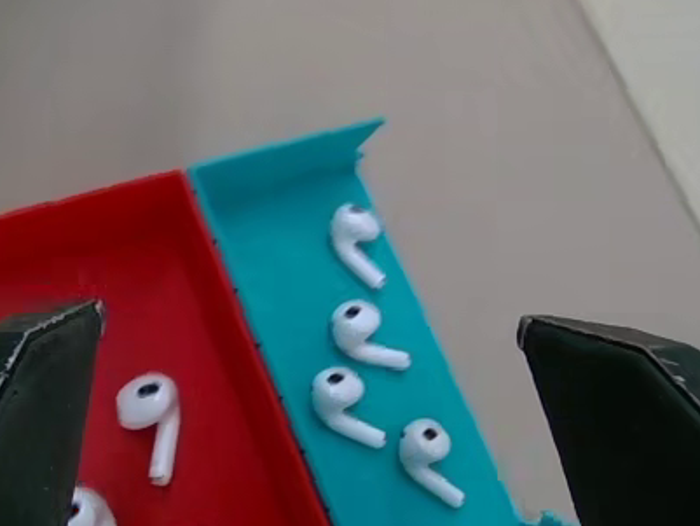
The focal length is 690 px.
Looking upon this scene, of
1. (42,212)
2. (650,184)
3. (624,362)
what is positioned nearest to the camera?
(624,362)

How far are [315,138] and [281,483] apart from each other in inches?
4.50

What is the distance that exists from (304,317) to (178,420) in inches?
2.16

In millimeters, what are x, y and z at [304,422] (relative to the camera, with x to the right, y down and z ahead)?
(-14, 49, 212)

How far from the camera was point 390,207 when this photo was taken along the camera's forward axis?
0.252m

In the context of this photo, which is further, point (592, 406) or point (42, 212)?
point (42, 212)

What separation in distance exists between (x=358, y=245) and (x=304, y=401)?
0.060 m

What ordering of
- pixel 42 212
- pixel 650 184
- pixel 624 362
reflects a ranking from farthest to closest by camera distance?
1. pixel 650 184
2. pixel 42 212
3. pixel 624 362

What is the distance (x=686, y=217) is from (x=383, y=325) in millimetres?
163

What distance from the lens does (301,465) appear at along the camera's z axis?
19.5cm

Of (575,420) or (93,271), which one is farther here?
(93,271)

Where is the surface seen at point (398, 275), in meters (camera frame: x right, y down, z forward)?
(0.017, 0.004, 0.245)

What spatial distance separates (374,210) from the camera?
0.818 ft

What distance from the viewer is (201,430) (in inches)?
7.82

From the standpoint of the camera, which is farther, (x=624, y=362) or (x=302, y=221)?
(x=302, y=221)

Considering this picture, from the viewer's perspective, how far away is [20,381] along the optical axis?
0.066 meters

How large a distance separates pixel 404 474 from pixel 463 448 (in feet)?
0.077

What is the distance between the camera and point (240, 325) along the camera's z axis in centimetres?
20.2

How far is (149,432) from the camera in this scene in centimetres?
19.3

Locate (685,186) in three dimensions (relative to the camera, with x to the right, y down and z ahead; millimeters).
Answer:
(148, -34, 326)

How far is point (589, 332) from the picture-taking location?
91 millimetres

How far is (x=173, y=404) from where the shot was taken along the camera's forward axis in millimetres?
196
